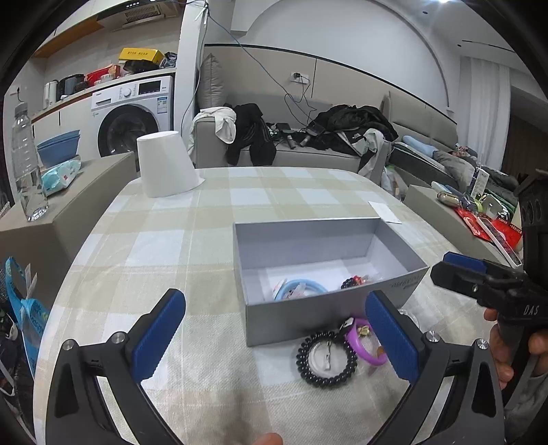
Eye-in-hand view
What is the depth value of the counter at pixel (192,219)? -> 316 millimetres
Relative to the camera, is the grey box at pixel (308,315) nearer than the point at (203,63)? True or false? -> true
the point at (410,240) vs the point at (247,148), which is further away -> the point at (247,148)
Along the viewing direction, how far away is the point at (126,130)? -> 1004 millimetres
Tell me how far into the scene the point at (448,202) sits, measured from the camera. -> 382 millimetres
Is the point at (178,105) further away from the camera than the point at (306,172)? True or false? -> true
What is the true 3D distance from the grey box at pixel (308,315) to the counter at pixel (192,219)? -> 242 millimetres
